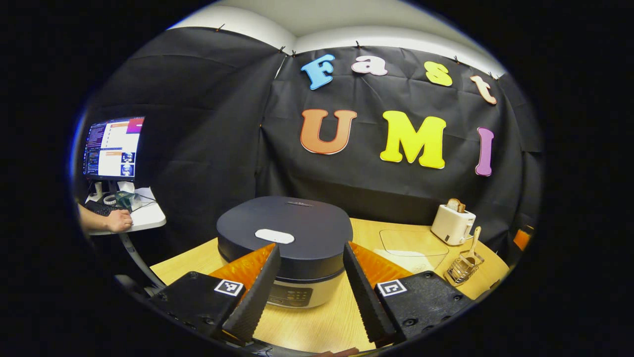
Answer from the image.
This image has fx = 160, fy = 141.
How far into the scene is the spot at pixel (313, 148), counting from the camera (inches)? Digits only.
31.1
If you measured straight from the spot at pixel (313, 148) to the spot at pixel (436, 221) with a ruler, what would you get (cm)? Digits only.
73.2
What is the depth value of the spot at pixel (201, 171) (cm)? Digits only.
68.1
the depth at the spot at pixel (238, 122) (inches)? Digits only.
30.6
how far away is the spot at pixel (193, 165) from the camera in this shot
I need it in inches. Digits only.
25.2
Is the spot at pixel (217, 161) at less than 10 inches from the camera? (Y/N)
N
